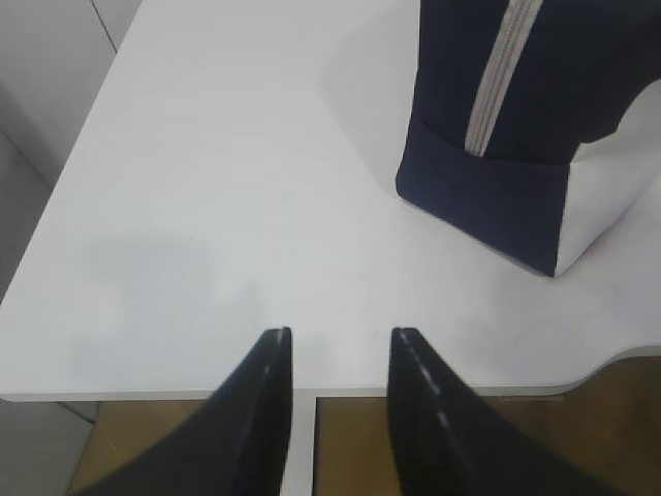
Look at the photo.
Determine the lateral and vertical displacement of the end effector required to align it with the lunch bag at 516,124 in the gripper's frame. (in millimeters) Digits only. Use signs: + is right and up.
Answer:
(88, 35)
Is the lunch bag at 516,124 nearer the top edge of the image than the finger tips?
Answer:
yes
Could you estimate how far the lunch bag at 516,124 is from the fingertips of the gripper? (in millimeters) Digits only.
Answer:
182
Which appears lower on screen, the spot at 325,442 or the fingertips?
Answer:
the spot at 325,442
